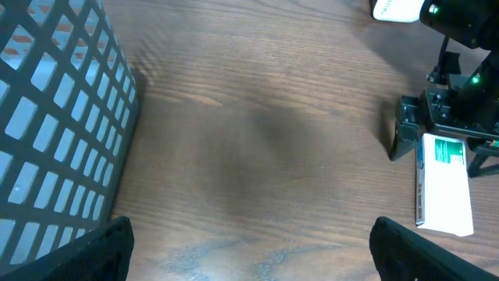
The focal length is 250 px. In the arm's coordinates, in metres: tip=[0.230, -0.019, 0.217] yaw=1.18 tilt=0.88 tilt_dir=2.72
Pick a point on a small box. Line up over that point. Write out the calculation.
Small box: at (442, 187)
Spot straight below the gripper: (243, 247)
Error right in the image ≈ 0.245 m
Error up in the image ≈ 0.070 m
Image right, in the arm's axes = (cos(yaw), sin(yaw)) = (cos(1.18), sin(1.18)) = (0.381, 0.925)
Image up, in the arm's axes = (-sin(yaw), cos(yaw)) = (-0.925, 0.381)
Move = error right · image right + error up · image up = 0.245 · (0.381, 0.925) + 0.070 · (-0.925, 0.381) = (0.029, 0.253) m
Target = tip + move = (0.230, -0.019) + (0.029, 0.253) = (0.259, 0.234) m
Distance to move = √(0.029² + 0.253²) = 0.255 m
Lined up to begin with (within 0.02 m)? 0.255 ≥ 0.02, so no
